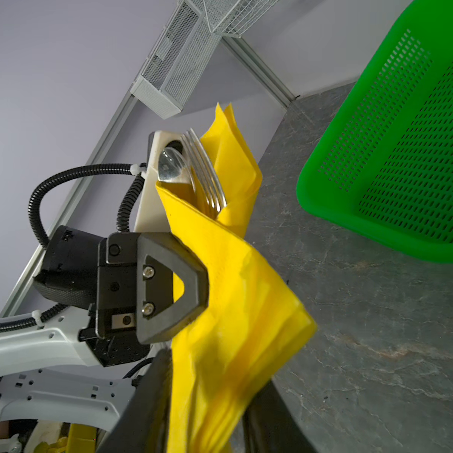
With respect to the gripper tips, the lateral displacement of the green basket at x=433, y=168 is 31.5 cm right.
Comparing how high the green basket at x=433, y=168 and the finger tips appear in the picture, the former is higher.
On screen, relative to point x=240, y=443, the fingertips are higher.
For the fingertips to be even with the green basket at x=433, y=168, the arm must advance 27.3 cm.
